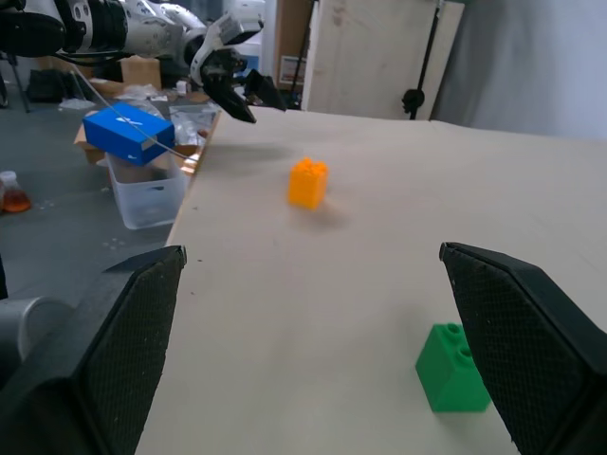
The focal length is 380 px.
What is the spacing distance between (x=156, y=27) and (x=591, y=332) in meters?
0.488

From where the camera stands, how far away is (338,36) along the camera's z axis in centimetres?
102.7

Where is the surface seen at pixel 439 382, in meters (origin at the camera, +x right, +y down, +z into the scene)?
(0.074, 0.082, 0.194)

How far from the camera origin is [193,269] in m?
0.275

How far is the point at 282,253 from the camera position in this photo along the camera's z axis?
305mm

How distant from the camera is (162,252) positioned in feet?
0.294

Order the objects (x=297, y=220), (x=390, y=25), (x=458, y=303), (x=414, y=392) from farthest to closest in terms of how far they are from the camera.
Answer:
(x=390, y=25)
(x=297, y=220)
(x=414, y=392)
(x=458, y=303)

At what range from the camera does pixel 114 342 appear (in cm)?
6.2

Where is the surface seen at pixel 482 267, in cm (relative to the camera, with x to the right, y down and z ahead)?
(4.1, 1.0, 8.3)

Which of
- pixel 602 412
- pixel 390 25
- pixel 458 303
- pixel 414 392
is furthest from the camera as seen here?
pixel 390 25

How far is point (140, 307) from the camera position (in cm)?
7.2

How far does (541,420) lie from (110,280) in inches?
3.22

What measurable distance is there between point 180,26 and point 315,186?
0.877 ft

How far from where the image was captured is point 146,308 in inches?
2.94

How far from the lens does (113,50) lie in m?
0.411

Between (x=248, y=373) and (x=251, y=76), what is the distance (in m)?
0.407

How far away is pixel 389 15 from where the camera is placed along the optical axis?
3.347 ft

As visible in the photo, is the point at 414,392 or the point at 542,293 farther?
the point at 414,392

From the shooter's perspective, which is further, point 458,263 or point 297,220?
point 297,220

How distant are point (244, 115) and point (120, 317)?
17.29 inches

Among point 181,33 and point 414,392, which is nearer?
point 414,392

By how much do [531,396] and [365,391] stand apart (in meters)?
0.150

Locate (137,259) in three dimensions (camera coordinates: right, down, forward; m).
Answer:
(-0.035, 0.007, 0.081)
